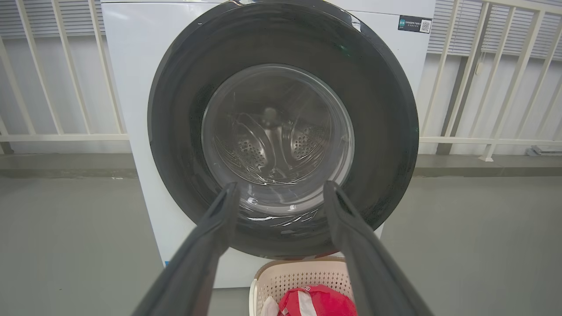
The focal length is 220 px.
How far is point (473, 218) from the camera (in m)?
0.937
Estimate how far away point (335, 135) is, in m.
0.458
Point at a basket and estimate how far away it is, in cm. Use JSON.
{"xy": [282, 275], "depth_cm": 55.1}
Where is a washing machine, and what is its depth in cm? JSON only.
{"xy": [266, 84], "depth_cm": 41.4}
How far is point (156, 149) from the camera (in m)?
0.408
